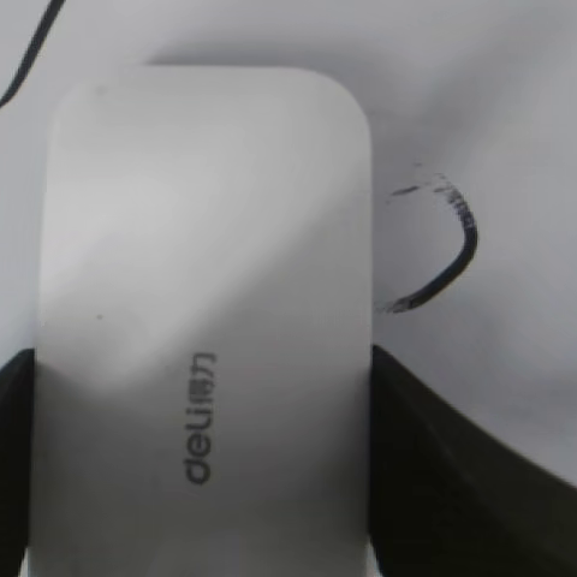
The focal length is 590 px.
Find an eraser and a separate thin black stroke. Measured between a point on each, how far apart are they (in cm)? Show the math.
Eraser: pixel (207, 326), depth ≈ 10.2 cm
Separate thin black stroke: pixel (30, 54), depth ≈ 15.5 cm
Difference across the image ≈ 8.0 cm
Depth difference = 15.5 - 10.2 = 5.3 cm
Total distance = √(difference across the image² + depth difference²) = √(8.0² + 5.3²) = 9.6 cm
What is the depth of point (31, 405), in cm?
10.5
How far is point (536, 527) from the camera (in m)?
0.064
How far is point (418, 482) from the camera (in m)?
0.085
